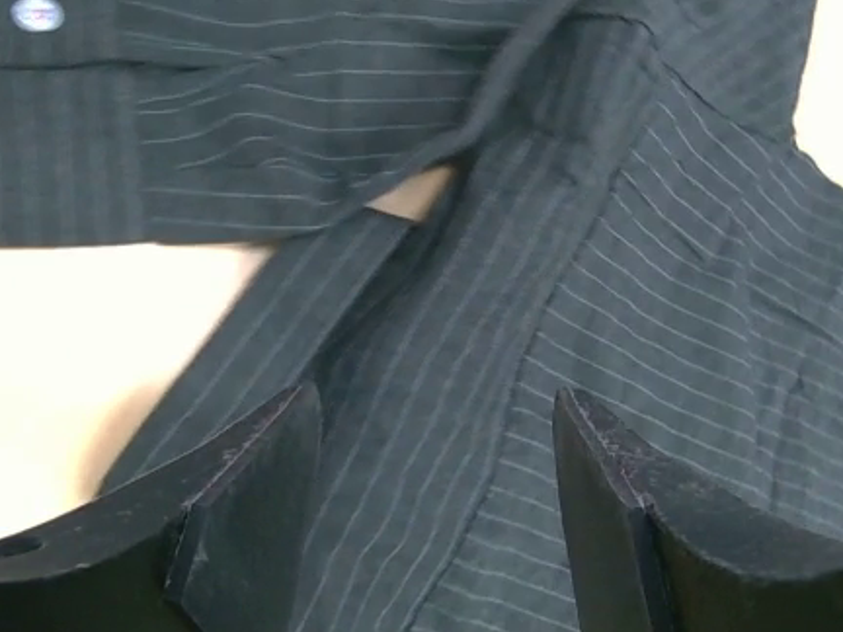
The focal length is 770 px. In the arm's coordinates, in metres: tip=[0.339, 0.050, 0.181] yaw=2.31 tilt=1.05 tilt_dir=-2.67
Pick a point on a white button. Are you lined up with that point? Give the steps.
White button: at (38, 14)
Where the gripper would land if lowered vertically: (273, 398)
Gap right in the picture ≈ -0.088 m
Gap up in the picture ≈ 0.140 m
Picture right, in the arm's axes = (cos(yaw), sin(yaw)) = (cos(2.31), sin(2.31)) = (-0.674, 0.739)
Picture up, in the arm's axes = (-sin(yaw), cos(yaw)) = (-0.739, -0.674)
Move = gap right × picture right + gap up × picture up = -0.088 × (-0.674, 0.739) + 0.140 × (-0.739, -0.674) = (-0.044, -0.159) m
New position = tip + move = (0.339, 0.050) + (-0.044, -0.159) = (0.295, -0.109) m
Length of the move = √((-0.044)² + (-0.159)²) = 0.165 m
Lined up (within 0.02 m)? 0.165 ≥ 0.02, so no
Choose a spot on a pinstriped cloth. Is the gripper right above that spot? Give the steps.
Pinstriped cloth: at (637, 244)
Where the gripper would land if lowered vertically: (273, 398)
Gap right in the picture ≈ 0.176 m
Gap up in the picture ≈ 0.074 m
Picture right, in the arm's axes = (cos(yaw), sin(yaw)) = (cos(2.31), sin(2.31)) = (-0.674, 0.739)
Picture up, in the arm's axes = (-sin(yaw), cos(yaw)) = (-0.739, -0.674)
Move = gap right × picture right + gap up × picture up = 0.176 × (-0.674, 0.739) + 0.074 × (-0.739, -0.674) = (-0.173, 0.080) m
New position = tip + move = (0.339, 0.050) + (-0.173, 0.080) = (0.166, 0.130) m
Length of the move = √((-0.173)² + 0.080²) = 0.191 m
Lined up (within 0.02 m)? 0.191 ≥ 0.02, so no
